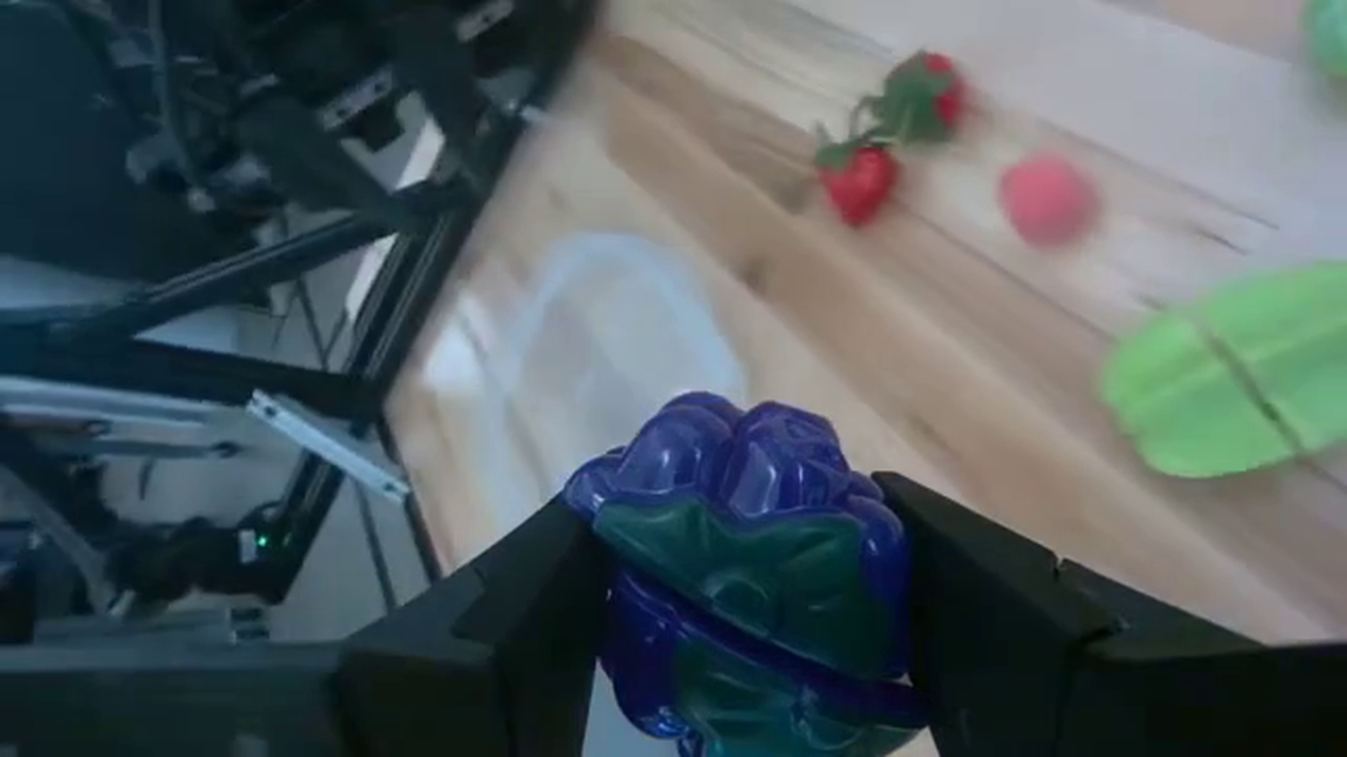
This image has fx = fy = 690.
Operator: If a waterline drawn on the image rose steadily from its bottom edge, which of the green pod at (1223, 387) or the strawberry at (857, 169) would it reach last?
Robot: the strawberry
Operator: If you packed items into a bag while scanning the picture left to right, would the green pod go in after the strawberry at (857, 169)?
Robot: yes
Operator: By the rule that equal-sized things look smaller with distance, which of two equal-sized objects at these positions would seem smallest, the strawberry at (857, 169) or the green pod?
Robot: the strawberry
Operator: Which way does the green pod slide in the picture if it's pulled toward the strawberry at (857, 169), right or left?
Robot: left
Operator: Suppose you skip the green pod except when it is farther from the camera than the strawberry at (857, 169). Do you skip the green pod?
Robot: yes
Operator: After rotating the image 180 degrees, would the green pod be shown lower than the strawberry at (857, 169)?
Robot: no
